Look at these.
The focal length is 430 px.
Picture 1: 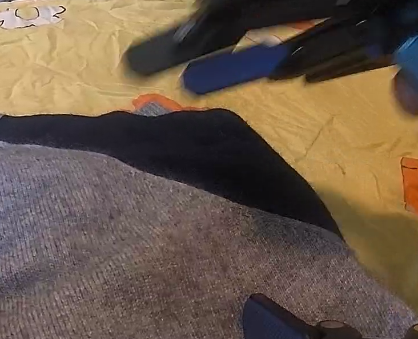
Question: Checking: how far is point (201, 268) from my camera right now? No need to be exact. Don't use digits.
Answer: one hundred sixty-six millimetres

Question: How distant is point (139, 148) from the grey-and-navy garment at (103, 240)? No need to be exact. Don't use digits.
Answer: seventy-six millimetres

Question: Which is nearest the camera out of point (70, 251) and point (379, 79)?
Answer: point (70, 251)

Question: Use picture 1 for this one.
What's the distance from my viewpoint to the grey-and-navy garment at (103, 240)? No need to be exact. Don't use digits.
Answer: one hundred sixty-five millimetres

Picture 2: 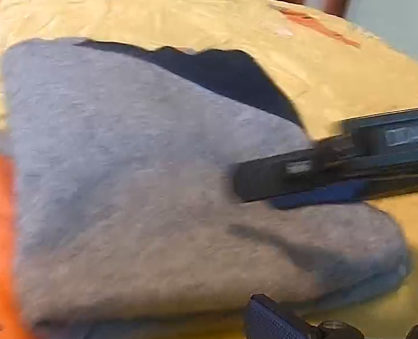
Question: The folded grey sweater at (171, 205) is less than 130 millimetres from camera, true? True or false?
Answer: false

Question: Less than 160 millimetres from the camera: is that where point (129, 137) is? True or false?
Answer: false

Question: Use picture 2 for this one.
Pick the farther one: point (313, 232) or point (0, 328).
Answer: point (313, 232)

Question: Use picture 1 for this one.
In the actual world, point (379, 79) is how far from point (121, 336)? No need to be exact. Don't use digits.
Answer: four hundred eighty-one millimetres

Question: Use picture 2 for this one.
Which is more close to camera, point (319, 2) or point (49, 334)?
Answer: point (49, 334)

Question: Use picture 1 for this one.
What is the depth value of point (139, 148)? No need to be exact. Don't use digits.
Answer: two hundred thirty millimetres

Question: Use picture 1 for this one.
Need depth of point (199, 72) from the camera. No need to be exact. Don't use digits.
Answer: one hundred sixty-two millimetres

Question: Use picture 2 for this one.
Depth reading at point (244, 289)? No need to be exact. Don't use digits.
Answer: one hundred eighty-five millimetres

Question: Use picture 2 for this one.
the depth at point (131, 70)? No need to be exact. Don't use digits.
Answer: three hundred seven millimetres

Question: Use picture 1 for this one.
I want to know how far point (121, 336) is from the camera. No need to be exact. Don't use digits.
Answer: one hundred thirty-four millimetres

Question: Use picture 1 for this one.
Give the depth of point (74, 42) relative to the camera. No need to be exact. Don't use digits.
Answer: four hundred fifteen millimetres

